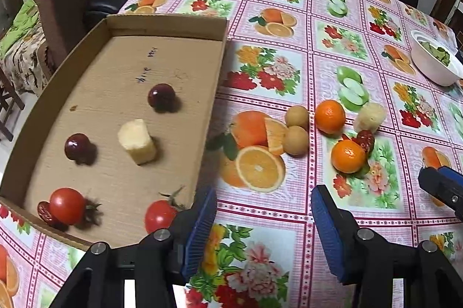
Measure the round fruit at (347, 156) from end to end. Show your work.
Real size ≈ 3.1 cm
Edges: (336, 169), (358, 144)
Size in pixels = √((358 − 336)² + (169 − 144)²) = 33 px
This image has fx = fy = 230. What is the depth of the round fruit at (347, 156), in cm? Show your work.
Distance = focal length × real size / size in pixels = 230 × 3.1 / 33 = 21.6 cm
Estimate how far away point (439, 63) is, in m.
0.297
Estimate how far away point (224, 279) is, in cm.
14.9
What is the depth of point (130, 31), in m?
0.287
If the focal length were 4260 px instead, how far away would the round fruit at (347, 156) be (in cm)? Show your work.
Distance = focal length × real size / size in pixels = 4260 × 3.1 / 33 = 400.2 cm
